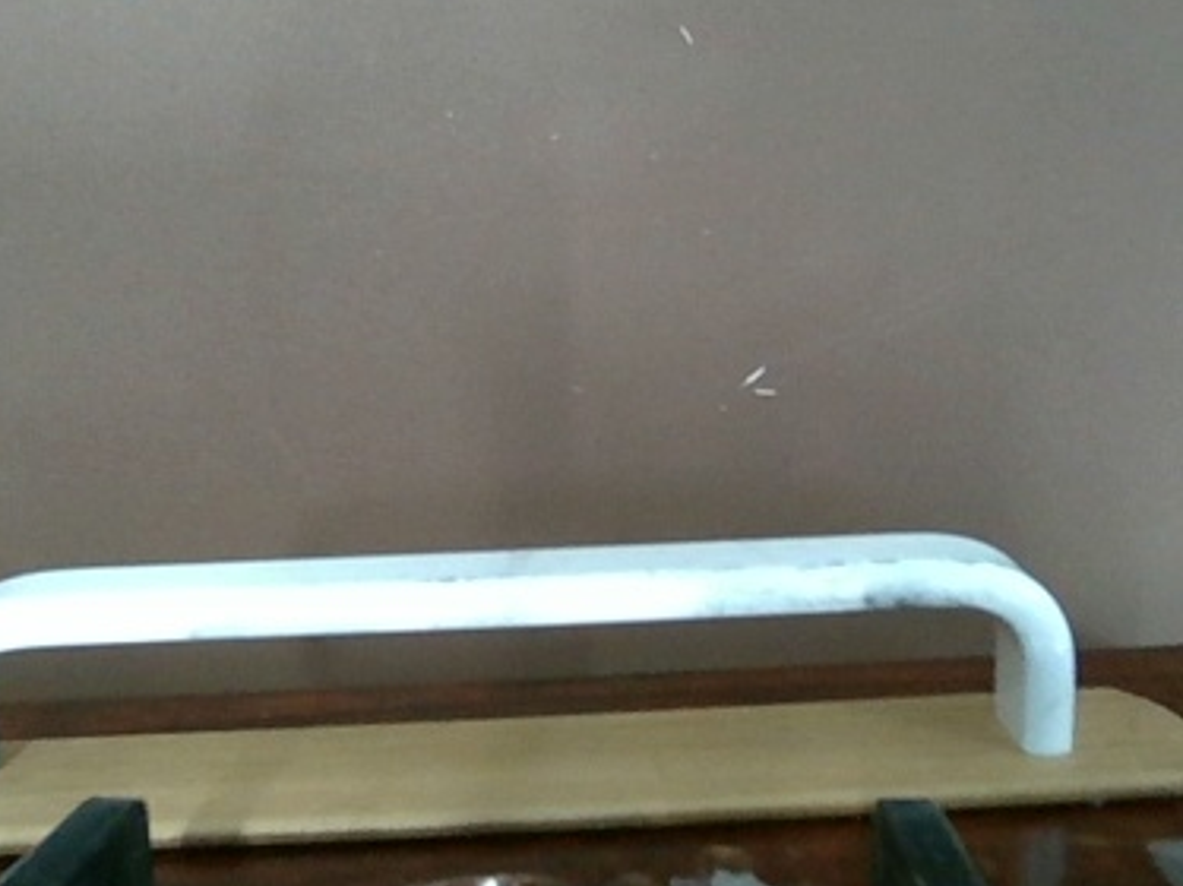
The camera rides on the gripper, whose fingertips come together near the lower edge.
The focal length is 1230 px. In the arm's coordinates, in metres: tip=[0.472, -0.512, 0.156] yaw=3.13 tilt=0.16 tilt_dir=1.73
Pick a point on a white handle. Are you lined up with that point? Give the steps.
White handle: at (779, 577)
Going straight down, the gripper lands at: (531, 486)
Gap right in the picture ≈ 0.044 m
Gap up in the picture ≈ 0.021 m, ignoring height (the point only appears below the landing spot because of the viewpoint)
Picture right, in the arm's axes = (cos(yaw), sin(yaw)) = (cos(3.13), sin(3.13)) = (-1.000, 0.012)
Picture up, in the arm's axes = (-sin(yaw), cos(yaw)) = (-0.012, -1.000)
Move = gap right · picture right + gap up · picture up = 0.044 · (-1.000, 0.012) + 0.021 · (-0.012, -1.000) = (-0.044, -0.020) m
Goal = tip + move = (0.472, -0.512) + (-0.044, -0.020) = (0.428, -0.532) m
Length of the move = √((-0.044)² + (-0.020)²) = 0.048 m
Lined up (within 0.02 m)? 0.048 ≥ 0.02, so no
